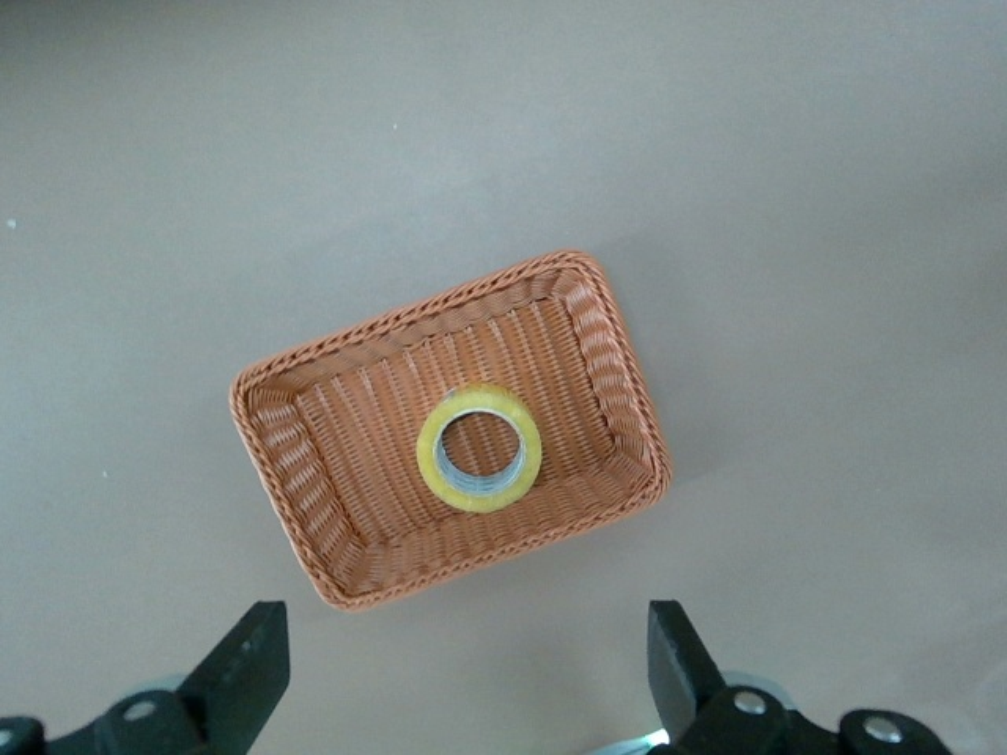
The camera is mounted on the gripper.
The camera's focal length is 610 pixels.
If the left and right halves of the photo were swapped, would the part of the brown basket @ (331,412) end up in the left half? No
Suppose the robot's fingers can barely span the tape @ (477,494). Would they span the brown basket @ (331,412)? No
If a gripper is opened to exactly fit the tape @ (477,494) and then used on the brown basket @ (331,412), would the opening be too narrow or too wide? Too narrow
